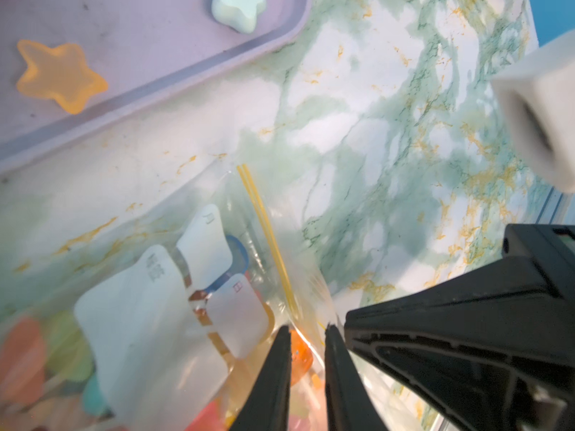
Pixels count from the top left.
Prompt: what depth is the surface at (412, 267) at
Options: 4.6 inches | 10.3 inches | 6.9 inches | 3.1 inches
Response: 6.9 inches

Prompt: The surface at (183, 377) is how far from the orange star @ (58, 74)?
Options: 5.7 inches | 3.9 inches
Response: 3.9 inches

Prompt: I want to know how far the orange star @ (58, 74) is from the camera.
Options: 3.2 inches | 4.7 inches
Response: 3.2 inches

